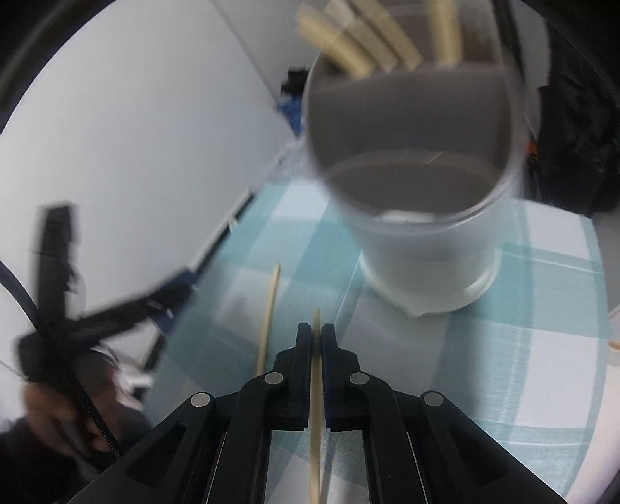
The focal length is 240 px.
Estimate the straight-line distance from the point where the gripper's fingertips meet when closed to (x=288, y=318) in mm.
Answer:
64

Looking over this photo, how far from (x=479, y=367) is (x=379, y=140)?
0.469ft

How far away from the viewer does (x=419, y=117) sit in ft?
0.27

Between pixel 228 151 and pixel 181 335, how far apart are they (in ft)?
2.99

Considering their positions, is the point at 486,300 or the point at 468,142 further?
the point at 486,300

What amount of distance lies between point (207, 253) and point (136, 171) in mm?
460

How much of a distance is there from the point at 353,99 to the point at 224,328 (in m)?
0.21

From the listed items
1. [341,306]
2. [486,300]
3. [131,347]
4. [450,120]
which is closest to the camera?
[450,120]

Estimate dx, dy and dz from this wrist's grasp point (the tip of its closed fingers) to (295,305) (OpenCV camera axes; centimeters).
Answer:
(-1.9, -0.6, 6.3)

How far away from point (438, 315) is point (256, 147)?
43.80 inches

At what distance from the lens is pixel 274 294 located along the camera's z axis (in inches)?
8.16

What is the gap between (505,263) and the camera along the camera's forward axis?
13.9 centimetres

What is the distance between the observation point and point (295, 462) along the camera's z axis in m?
0.12

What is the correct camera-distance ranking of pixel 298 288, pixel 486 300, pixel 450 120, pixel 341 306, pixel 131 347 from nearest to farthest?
pixel 450 120 < pixel 486 300 < pixel 341 306 < pixel 298 288 < pixel 131 347

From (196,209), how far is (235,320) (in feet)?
2.67

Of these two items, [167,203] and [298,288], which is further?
[167,203]

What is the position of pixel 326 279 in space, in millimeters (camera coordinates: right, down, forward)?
(7, 9, 195)

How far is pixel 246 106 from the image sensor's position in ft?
2.90

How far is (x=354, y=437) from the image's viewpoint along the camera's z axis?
121mm

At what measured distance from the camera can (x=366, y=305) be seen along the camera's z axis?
0.561 ft

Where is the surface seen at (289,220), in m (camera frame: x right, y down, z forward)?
(-0.031, -0.052, 0.255)

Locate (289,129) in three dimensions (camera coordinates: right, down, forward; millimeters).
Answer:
(-153, -755, 1134)

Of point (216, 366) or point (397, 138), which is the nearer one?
point (397, 138)

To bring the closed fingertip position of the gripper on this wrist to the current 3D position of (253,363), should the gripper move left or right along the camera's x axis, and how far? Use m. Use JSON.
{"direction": "left", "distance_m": 0.053}

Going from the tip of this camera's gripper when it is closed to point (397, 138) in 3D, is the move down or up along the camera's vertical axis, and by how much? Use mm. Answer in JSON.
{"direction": "up", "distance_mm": 93}

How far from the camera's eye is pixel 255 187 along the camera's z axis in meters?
0.91

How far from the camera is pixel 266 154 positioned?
3.474 feet
